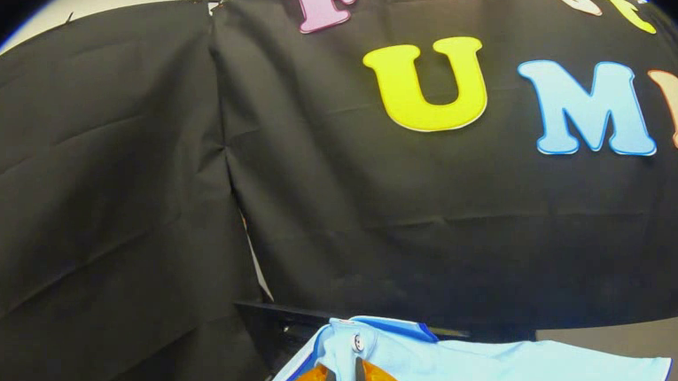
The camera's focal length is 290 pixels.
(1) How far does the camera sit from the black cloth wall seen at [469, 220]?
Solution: Roughly 28.9 in.
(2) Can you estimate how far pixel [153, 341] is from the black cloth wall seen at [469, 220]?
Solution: Roughly 39.2 in.
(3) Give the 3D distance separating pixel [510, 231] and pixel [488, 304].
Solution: Roughly 10.9 in.
